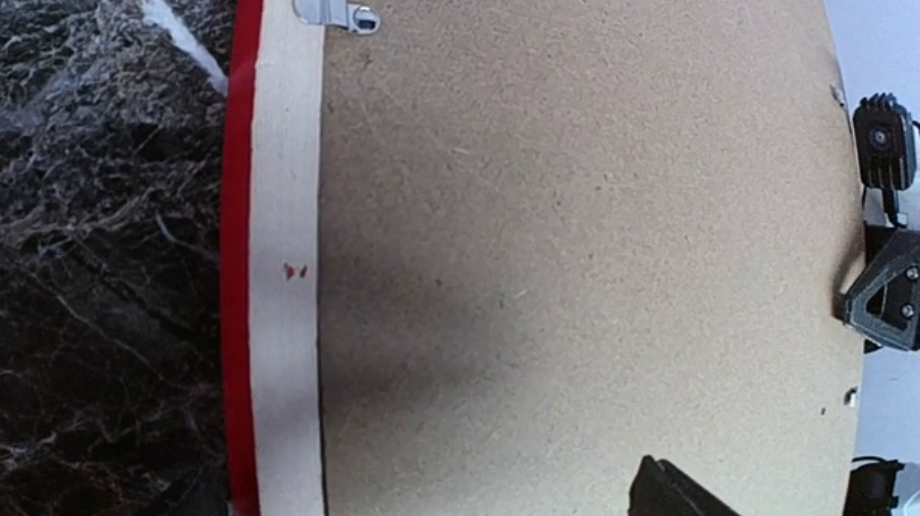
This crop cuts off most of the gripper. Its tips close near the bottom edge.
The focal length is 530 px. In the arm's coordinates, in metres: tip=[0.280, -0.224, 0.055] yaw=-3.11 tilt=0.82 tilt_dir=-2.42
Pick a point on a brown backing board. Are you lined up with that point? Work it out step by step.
Brown backing board: at (592, 232)
Spot straight below the gripper: (349, 458)
Gap right in the picture ≈ 0.076 m
Gap up in the picture ≈ 0.054 m
Picture right, in the arm's axes = (cos(yaw), sin(yaw)) = (cos(-3.11), sin(-3.11)) = (-1.000, -0.032)
Picture up, in the arm's axes = (-sin(yaw), cos(yaw)) = (0.032, -1.000)
Move = gap right × picture right + gap up × picture up = 0.076 × (-1.000, -0.032) + 0.054 × (0.032, -1.000) = (-0.074, -0.056) m
New position = tip + move = (0.280, -0.224) + (-0.074, -0.056) = (0.206, -0.280) m
Length of the move = √((-0.074)² + (-0.056)²) = 0.093 m
Lined up (within 0.02 m)? 0.093 ≥ 0.02, so no
